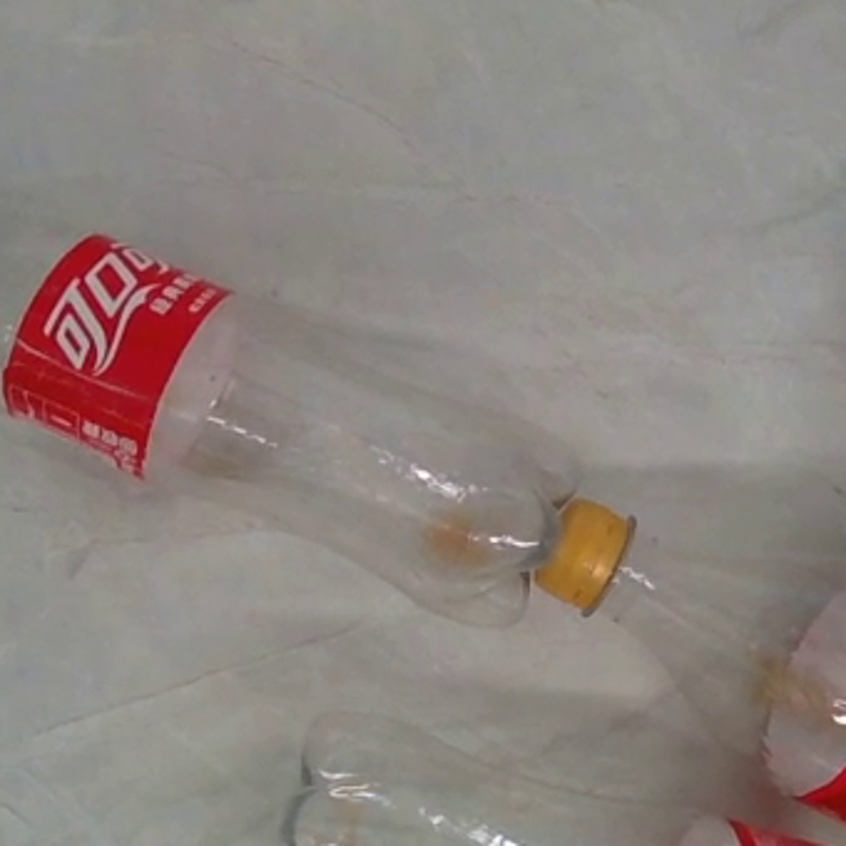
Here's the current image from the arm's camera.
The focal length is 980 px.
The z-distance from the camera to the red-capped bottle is 267 mm.
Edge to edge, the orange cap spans 19 mm.
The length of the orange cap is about 29 mm.
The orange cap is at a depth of 276 mm.
